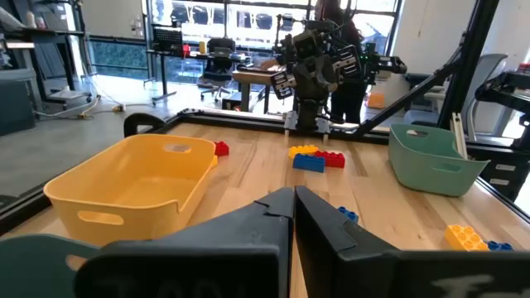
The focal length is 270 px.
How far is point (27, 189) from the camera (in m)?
1.80
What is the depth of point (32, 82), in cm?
309.1
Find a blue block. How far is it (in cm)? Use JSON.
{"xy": [310, 162], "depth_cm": 55.4}
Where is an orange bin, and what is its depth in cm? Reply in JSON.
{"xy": [126, 197], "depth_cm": 40.3}
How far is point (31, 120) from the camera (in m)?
2.81
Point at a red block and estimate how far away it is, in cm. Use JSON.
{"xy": [335, 161], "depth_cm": 57.2}
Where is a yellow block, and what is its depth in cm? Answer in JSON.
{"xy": [462, 238], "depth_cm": 35.2}
